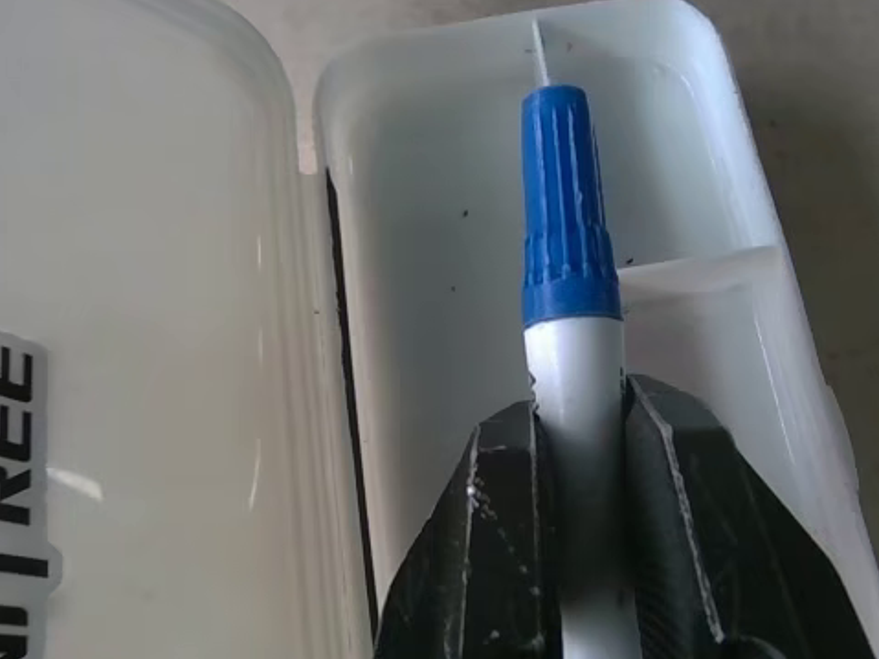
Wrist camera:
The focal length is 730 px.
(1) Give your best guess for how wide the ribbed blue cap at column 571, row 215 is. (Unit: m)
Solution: 0.011 m.
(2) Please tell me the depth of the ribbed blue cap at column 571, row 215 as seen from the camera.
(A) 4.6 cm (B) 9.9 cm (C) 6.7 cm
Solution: B
